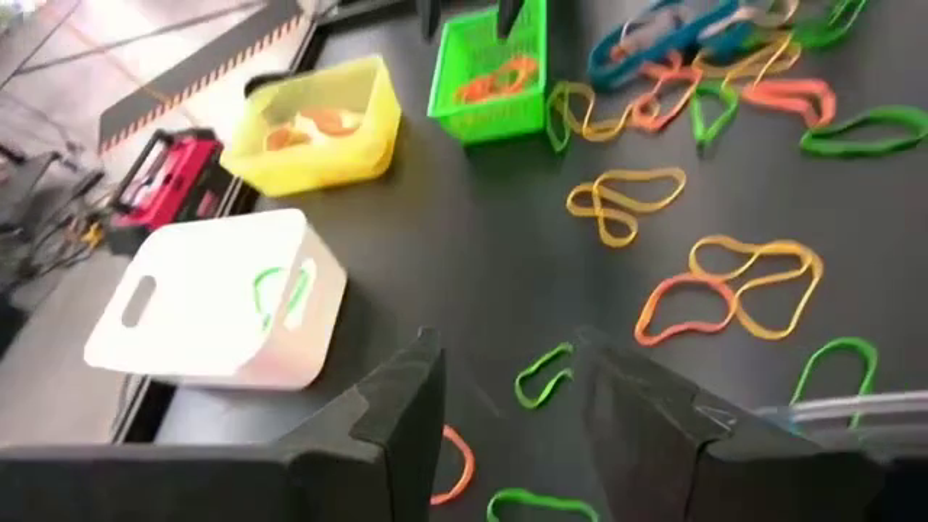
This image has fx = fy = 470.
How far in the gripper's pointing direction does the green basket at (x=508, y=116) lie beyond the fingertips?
Something like 37.0cm.

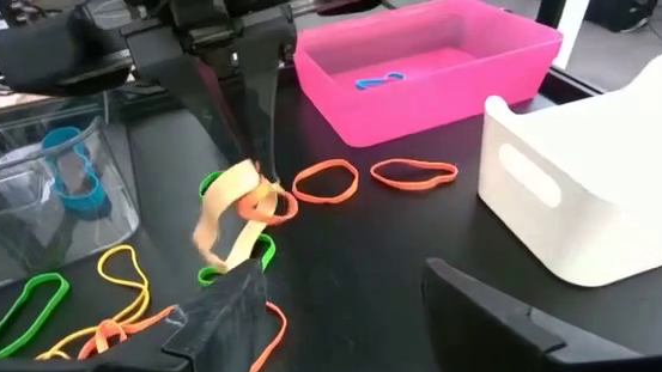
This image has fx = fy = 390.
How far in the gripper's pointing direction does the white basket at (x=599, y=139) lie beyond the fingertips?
Something like 23.4cm.

